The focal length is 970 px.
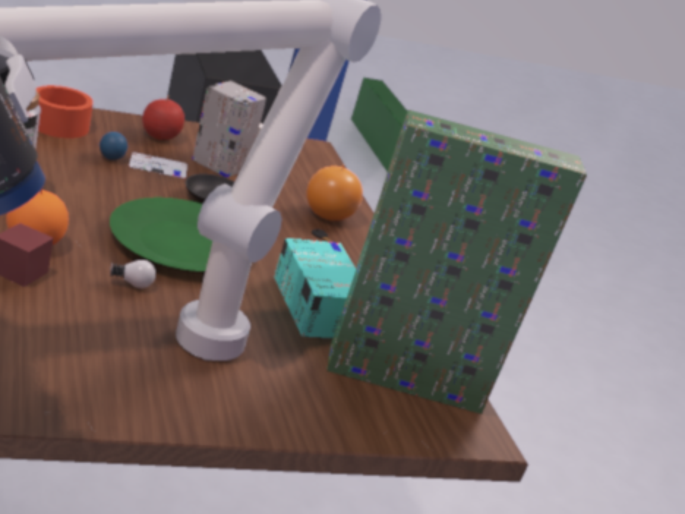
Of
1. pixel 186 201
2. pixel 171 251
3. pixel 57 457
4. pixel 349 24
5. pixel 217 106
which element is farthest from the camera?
pixel 217 106

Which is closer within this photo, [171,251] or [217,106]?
[171,251]

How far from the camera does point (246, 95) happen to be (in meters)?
1.479

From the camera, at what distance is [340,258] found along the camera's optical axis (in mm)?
1235

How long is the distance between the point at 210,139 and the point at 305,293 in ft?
1.427

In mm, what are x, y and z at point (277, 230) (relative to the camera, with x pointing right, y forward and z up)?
(-70, 1037, 28)

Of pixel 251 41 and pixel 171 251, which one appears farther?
pixel 171 251

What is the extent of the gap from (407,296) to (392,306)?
20mm

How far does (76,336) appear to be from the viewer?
103.4 cm

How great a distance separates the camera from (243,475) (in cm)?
225.2

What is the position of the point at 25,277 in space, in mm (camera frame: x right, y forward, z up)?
(-362, 1081, -23)

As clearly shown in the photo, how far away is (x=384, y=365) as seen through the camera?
1103mm

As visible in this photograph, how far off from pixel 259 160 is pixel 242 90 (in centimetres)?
52.4

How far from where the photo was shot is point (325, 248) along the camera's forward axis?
1.249 metres

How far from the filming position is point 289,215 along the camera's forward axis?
4.737 ft

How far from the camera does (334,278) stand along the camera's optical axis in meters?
1.183

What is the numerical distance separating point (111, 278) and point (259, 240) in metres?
0.245
